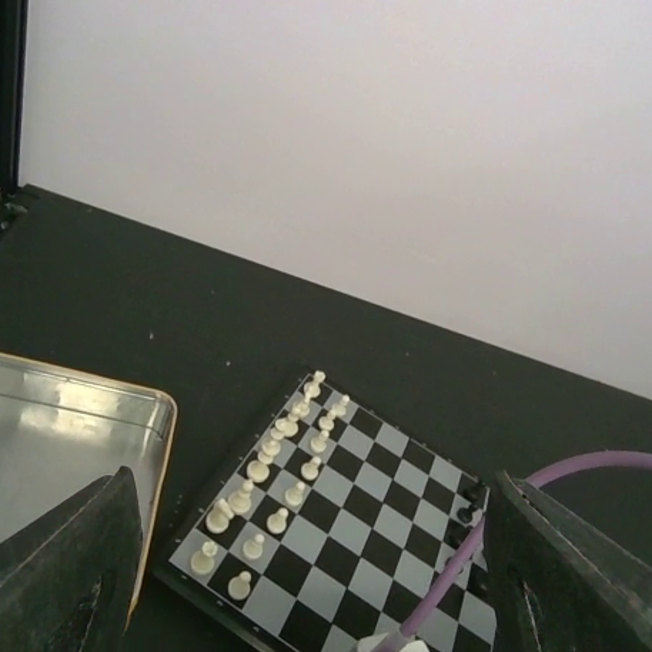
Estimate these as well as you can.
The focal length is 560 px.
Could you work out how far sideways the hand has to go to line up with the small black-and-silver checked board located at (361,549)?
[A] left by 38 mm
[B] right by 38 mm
[B] right by 38 mm
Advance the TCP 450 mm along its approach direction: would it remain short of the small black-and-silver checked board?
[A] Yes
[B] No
[B] No
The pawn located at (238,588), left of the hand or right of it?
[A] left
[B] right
[A] left
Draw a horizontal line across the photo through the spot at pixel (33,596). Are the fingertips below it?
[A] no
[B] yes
[A] no
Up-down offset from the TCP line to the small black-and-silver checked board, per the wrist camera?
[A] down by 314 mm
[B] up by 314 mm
[A] down by 314 mm
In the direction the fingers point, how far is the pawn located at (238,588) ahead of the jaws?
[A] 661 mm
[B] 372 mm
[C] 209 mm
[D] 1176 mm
[C] 209 mm
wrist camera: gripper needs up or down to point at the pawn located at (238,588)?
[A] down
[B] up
[A] down
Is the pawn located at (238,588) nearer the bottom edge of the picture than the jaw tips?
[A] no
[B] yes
[B] yes
